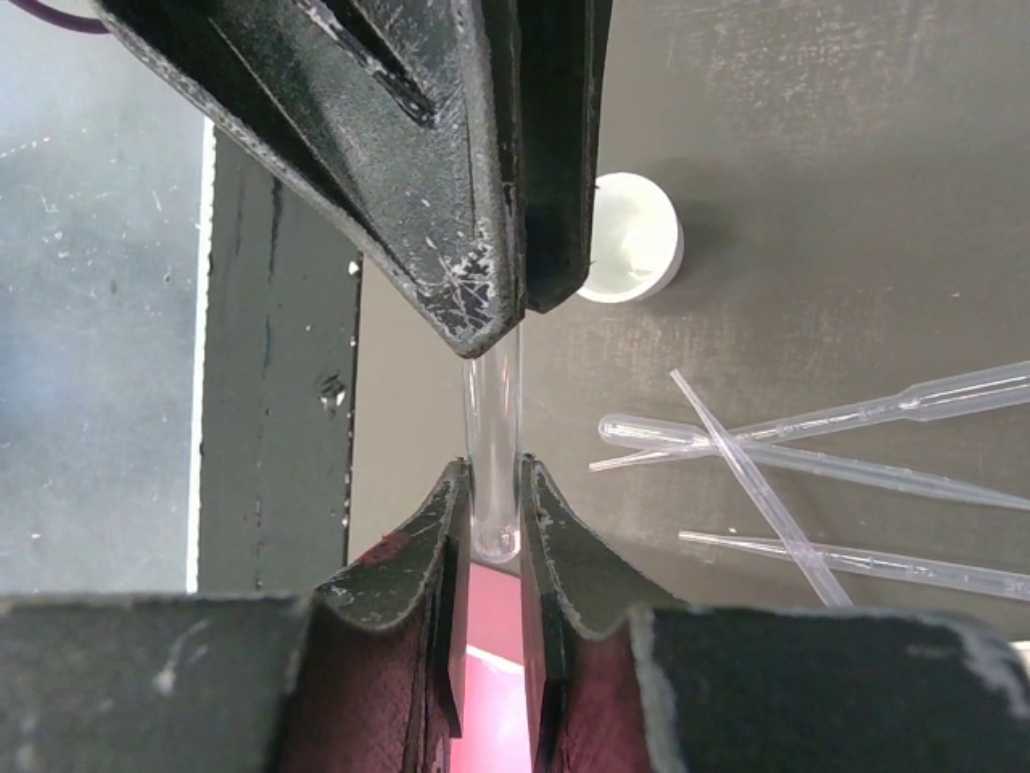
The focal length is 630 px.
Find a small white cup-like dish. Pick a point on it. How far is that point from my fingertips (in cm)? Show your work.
Where the fingertips would meet: pixel (499, 477), depth ≈ 14.9 cm
Small white cup-like dish: pixel (638, 232), depth ≈ 23.7 cm
Ahead = object depth − fingertip depth = 23.7 − 14.9 = 8.8 cm
Right of the fingertips ≈ 5.0 cm
Down from the fingertips ≈ -8.0 cm
Straight-line distance = √(ahead² + right² + down²) = √(8.8² + 5.0² + (-8.0)²) = 12.9 cm
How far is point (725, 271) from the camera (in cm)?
23.7
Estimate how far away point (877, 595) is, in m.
0.21
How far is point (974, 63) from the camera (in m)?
0.20
